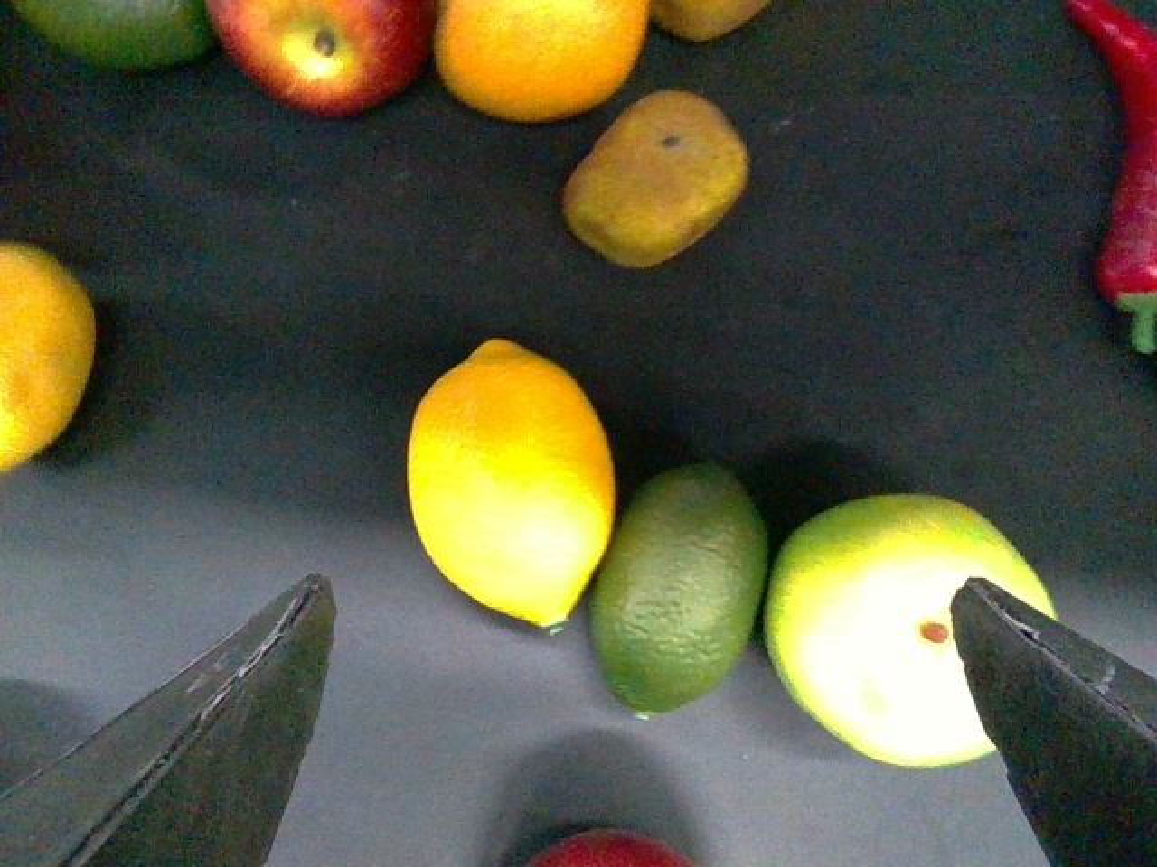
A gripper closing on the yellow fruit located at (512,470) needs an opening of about 7 cm.
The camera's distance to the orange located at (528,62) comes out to 26 cm.
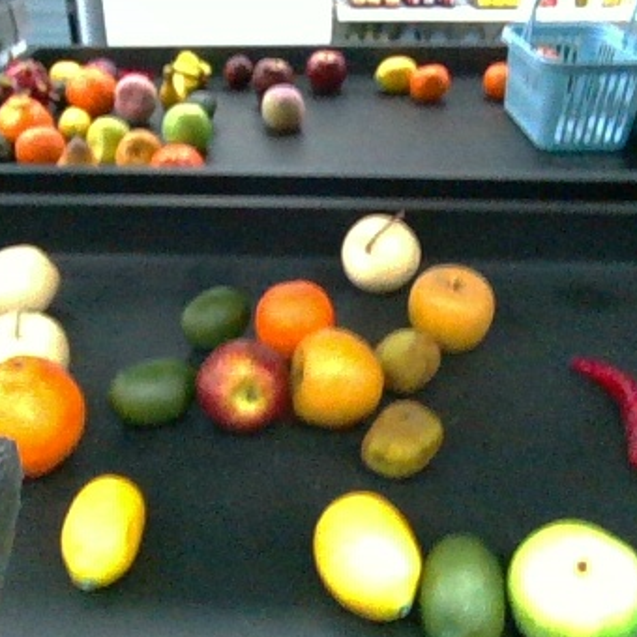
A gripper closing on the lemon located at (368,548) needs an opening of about 7 cm.
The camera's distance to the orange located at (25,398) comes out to 62 cm.
